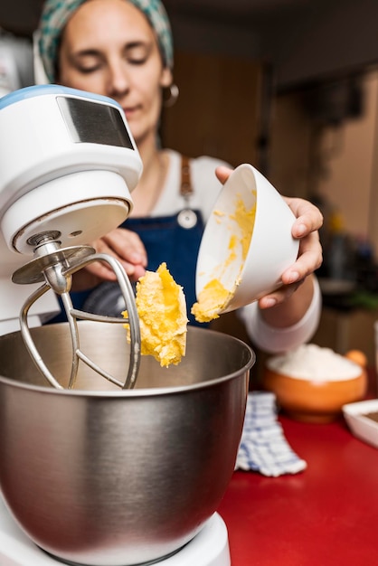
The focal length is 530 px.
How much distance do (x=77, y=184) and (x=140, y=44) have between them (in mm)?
698

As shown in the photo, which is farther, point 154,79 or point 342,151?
point 342,151

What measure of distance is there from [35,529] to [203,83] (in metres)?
2.86

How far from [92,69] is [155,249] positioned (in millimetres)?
383

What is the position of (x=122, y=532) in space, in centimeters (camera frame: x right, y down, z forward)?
(-5, 20, 42)

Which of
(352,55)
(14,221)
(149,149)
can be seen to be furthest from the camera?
(352,55)

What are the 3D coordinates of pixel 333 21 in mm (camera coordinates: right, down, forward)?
(829, -1504, 3064)

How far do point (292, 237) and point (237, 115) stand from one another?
261 cm

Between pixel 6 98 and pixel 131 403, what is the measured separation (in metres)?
0.27

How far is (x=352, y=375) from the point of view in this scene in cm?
91

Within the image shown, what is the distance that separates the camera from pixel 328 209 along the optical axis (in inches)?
140

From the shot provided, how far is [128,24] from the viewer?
3.36 feet

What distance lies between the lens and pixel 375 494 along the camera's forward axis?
676 millimetres

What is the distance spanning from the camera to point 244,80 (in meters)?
2.99

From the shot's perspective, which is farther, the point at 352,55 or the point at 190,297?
the point at 352,55

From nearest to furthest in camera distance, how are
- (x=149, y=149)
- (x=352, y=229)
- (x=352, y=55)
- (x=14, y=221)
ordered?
(x=14, y=221), (x=149, y=149), (x=352, y=55), (x=352, y=229)

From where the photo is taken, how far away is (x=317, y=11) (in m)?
3.17

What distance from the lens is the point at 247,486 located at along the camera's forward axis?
692 millimetres

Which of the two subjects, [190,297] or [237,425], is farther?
[190,297]

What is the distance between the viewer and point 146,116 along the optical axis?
1.11 m

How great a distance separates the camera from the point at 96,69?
105 cm

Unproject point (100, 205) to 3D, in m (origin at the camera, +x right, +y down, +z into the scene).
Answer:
(-0.08, -0.07, 0.49)

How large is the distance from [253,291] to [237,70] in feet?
8.67
